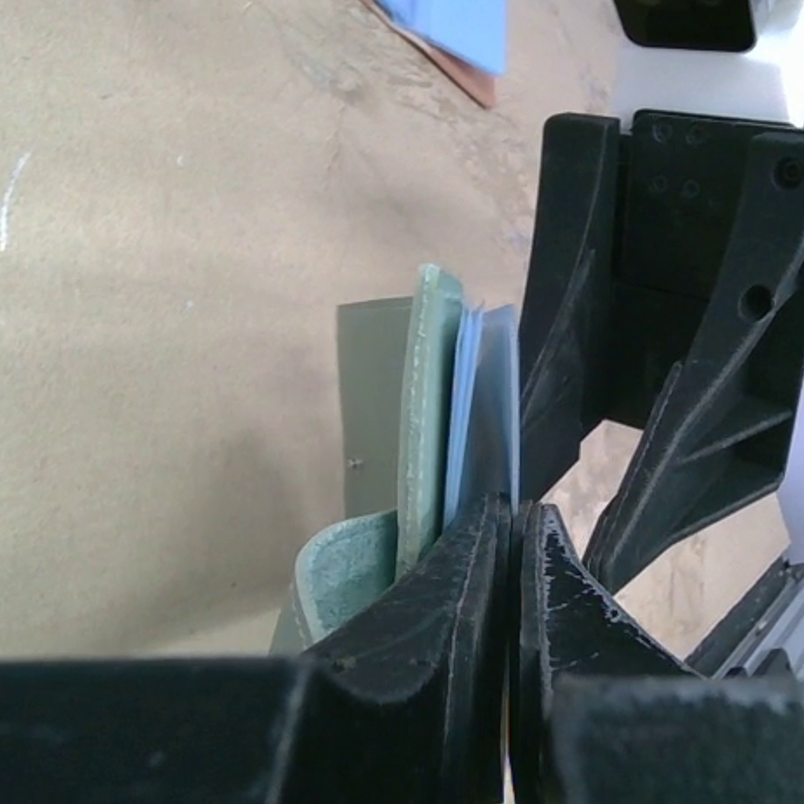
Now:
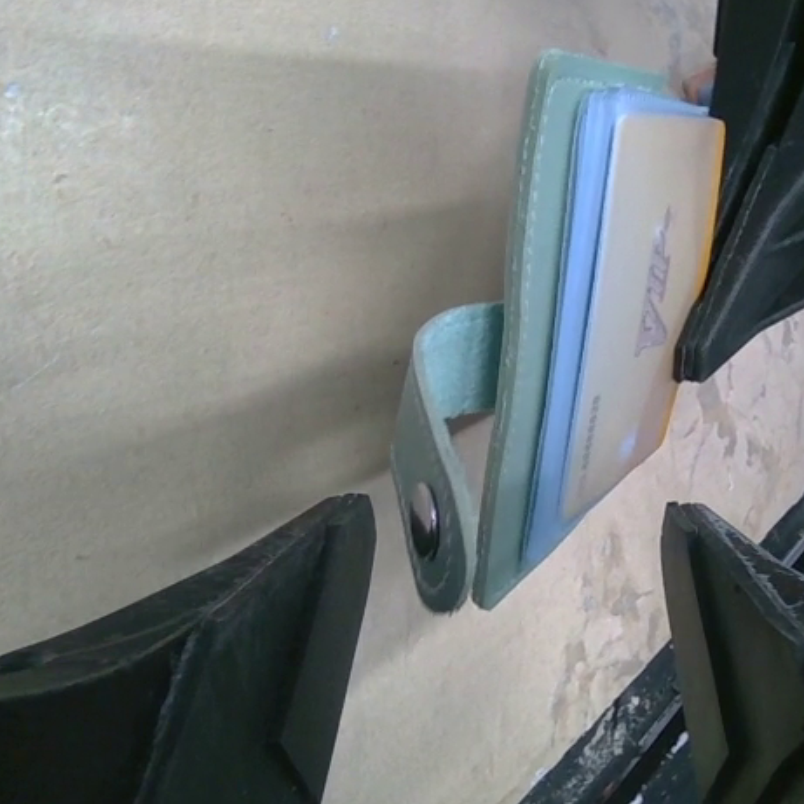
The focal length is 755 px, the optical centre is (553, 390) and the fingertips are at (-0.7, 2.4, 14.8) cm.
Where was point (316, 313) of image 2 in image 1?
[155, 549]
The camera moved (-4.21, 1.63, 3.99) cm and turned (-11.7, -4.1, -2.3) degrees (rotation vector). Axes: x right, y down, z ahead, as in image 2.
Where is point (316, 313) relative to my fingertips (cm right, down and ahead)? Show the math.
In image 1: (155, 549)
Lens distortion: small
Corrected for the turn = (155, 549) rotated by (11.7, 4.1, 2.3) degrees = (226, 376)
Disparity in x = 226 - 316 = -90 px
Pixels from centre = 226 - 553 = -327 px
Depth = (focal length * move right - pixels from centre * move ahead) / disparity = (755 * (-4.21) - (-327) * 3.99) / (-90) = (-3178.55 - (-1304.73)) / (-90) = -1873.82 / (-90) = 20.8 cm
Right of the camera = (x - centre x) * depth / focal length = (316 - 553) * 20.8 / 755 = -6.5 cm
Down from the camera = (y - centre y) * depth / focal length = (313 - 390) * 20.8 / 755 = -2.1 cm
Offset = (right, down, depth) - fingertips = (-6.5, -2.1, 20.8) - (-0.7, 2.4, 14.8) = (-5.8, -4.5, 6.0) cm
Between the fingers? no
